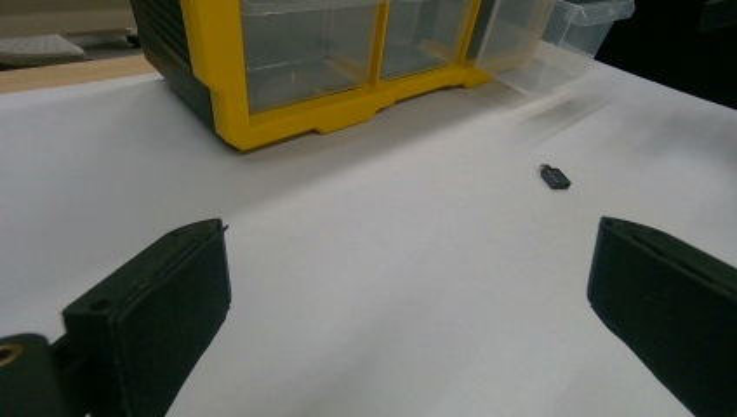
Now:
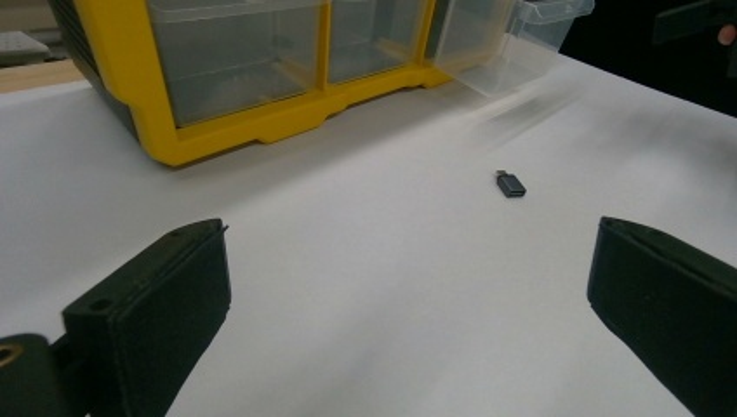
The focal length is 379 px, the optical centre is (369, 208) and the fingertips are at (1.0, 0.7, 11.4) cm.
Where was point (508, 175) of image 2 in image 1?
[552, 169]
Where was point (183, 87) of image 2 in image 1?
[255, 78]
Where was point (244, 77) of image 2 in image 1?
[300, 72]
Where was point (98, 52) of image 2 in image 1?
[193, 38]
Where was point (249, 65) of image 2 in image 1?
[305, 61]
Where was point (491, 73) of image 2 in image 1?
[527, 75]
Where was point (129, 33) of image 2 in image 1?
[223, 23]
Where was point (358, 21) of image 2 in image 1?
[403, 23]
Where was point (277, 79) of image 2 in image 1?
[330, 74]
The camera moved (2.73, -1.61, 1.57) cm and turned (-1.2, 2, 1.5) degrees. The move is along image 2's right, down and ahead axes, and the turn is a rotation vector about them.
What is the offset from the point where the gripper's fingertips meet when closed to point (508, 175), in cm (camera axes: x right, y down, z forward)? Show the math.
Same point in image 1: (552, 169)
Lens distortion: small
Without the rotation = (552, 169) rotated by (1.2, -2, -1.5) degrees = (535, 157)
Parallax in x = 535 - 508 = 27 px
Pixels from centre = 535 - 369 = 166 px
Depth = (focal length * move right - pixels from centre * move ahead) / parallax = (379 * 2.73 - 166 * 1.57) / 27 = (1034.67 - 260.62) / 27 = 774.05 / 27 = 28.7 cm
Right of the camera = (x - centre x) * depth / focal length = (508 - 369) * 28.7 / 379 = 10.5 cm
Down from the camera = (y - centre y) * depth / focal length = (175 - 208) * 28.7 / 379 = -2.5 cm
Offset = (right, down, depth) - fingertips = (10.5, -2.5, 28.7) - (1.0, 0.7, 11.4) = (9.5, -3.2, 17.3) cm
Between the fingers? no
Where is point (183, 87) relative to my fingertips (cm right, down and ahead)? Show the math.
Same point in image 1: (255, 78)
Lens distortion: small
Without the rotation = (255, 78) rotated by (1.2, -2, -1.5) degrees = (236, 71)
Parallax in x = 236 - 183 = 53 px
Pixels from centre = 236 - 369 = -133 px
Depth = (focal length * move right - pixels from centre * move ahead) / parallax = (379 * 2.73 - (-133) * 1.57) / 53 = (1034.67 - (-208.81)) / 53 = 1243.48 / 53 = 23.5 cm
Right of the camera ~ -11.6 cm
Down from the camera ~ -7.6 cm
Offset = (right, down, depth) - fingertips = (-11.6, -7.6, 23.5) - (1.0, 0.7, 11.4) = (-12.6, -8.3, 12.1) cm
Between the fingers? no
